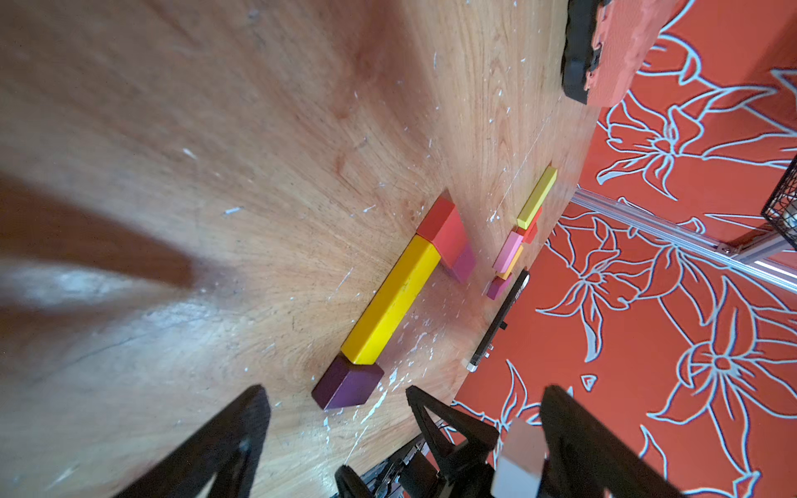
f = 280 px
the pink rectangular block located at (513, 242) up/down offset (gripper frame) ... Down 101 millimeters.
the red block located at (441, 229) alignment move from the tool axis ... Right 27 millimeters, up 8 millimeters.
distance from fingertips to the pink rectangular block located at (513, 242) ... 359 millimeters.
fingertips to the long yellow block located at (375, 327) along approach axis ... 79 millimeters.
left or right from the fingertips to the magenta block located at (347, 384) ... Left.
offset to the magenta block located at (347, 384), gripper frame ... Left 37 millimeters, down 76 millimeters, forward 63 millimeters.
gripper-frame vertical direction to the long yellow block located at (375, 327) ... Down.
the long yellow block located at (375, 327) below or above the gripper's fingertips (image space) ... Above.
